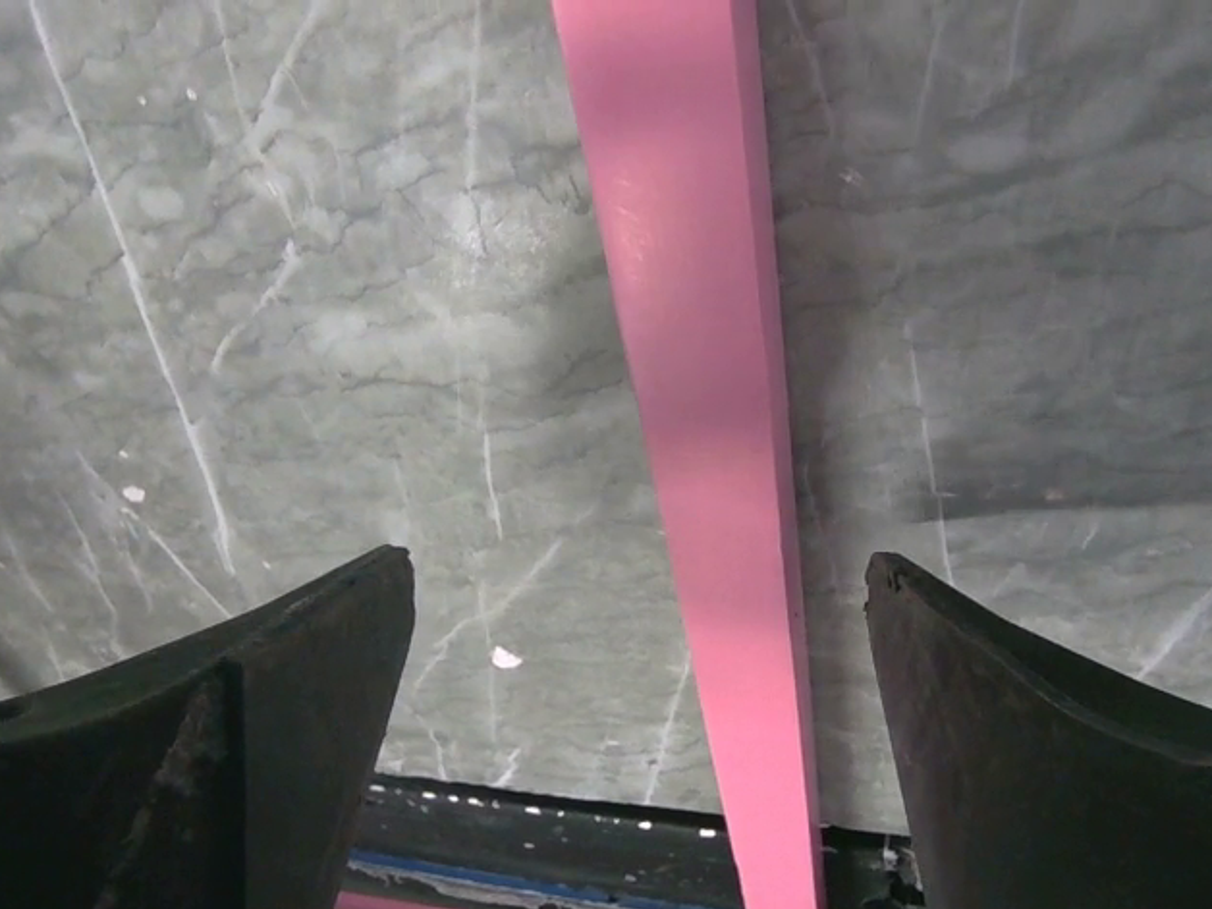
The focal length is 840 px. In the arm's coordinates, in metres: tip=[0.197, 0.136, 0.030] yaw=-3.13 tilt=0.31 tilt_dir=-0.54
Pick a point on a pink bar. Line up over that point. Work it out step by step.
Pink bar: at (662, 66)
Going straight down, the gripper lands at: (672, 477)
Offset right in the image ≈ 0.005 m
Offset up in the image ≈ 0.083 m
Image right, in the arm's axes = (cos(yaw), sin(yaw)) = (cos(-3.13), sin(-3.13)) = (-1.000, -0.012)
Image up, in the arm's axes = (-sin(yaw), cos(yaw)) = (0.012, -1.000)
Move = offset right × image right + offset up × image up = 0.005 × (-1.000, -0.012) + 0.083 × (0.012, -1.000) = (-0.004, -0.083) m
New position = tip + move = (0.197, 0.136) + (-0.004, -0.083) = (0.193, 0.053) m
Distance to move = √((-0.004)² + (-0.083)²) = 0.083 m
Lined up before the move (within 0.02 m)? 0.083 ≥ 0.02, so no
